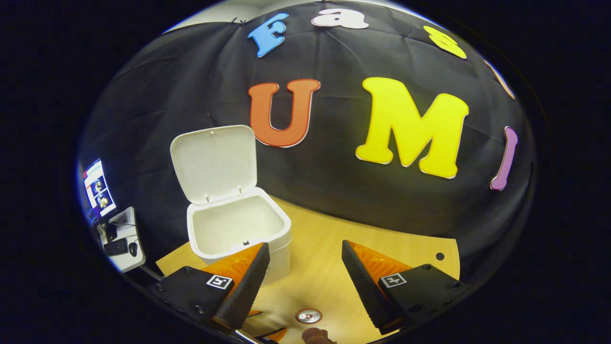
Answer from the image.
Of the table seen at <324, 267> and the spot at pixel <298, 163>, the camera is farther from the spot at pixel <298, 163>.
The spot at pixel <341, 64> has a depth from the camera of thirty-seven centimetres.
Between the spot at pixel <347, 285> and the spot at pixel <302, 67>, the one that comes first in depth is the spot at pixel <347, 285>.
